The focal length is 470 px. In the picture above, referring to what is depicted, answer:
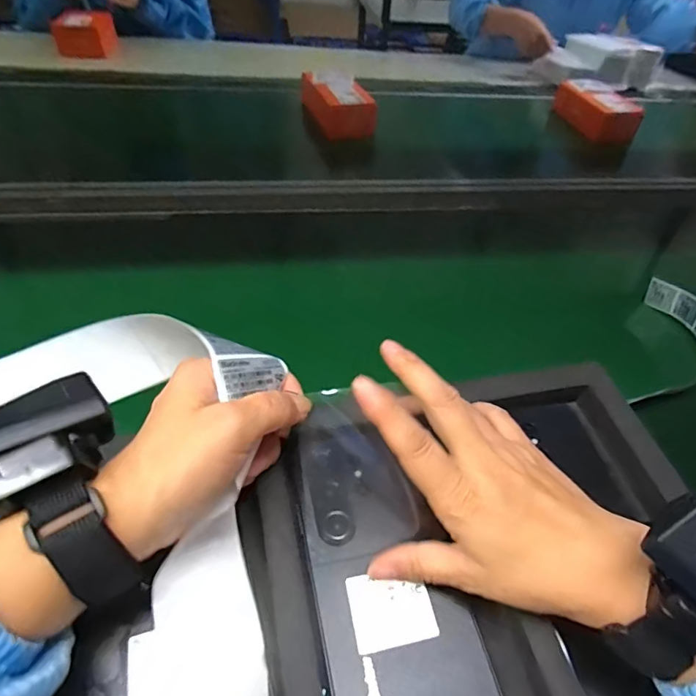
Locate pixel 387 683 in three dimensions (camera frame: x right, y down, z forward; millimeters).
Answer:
(18, 158, 211)

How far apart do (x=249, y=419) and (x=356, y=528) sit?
98 mm

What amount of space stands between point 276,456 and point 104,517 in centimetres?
9.3

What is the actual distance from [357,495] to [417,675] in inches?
3.71

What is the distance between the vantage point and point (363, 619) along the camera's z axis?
0.228 metres

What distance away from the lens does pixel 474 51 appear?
1.450 metres

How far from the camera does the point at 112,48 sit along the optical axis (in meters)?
1.195

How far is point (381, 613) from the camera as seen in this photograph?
0.231 metres

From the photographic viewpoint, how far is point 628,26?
1.329m

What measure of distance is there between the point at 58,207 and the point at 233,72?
779 millimetres

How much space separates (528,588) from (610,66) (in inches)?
54.43

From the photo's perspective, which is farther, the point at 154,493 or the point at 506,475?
the point at 506,475

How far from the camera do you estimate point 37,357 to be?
27.1 cm

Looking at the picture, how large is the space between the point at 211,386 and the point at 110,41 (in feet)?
4.333

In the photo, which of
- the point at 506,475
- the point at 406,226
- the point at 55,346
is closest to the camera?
the point at 506,475

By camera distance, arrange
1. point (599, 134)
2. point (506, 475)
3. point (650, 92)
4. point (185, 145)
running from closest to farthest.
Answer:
1. point (506, 475)
2. point (599, 134)
3. point (650, 92)
4. point (185, 145)

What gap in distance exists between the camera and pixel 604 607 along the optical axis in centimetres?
18.9

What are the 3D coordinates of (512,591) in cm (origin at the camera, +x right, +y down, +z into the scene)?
(7.6, 11.3, 20.9)

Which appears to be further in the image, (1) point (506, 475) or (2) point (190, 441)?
(1) point (506, 475)

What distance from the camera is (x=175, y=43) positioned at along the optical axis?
133.1 centimetres

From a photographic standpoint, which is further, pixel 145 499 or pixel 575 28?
pixel 575 28

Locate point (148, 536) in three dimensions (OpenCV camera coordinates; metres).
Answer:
(-0.085, 0.081, 0.199)

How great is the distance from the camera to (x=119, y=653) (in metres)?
0.214
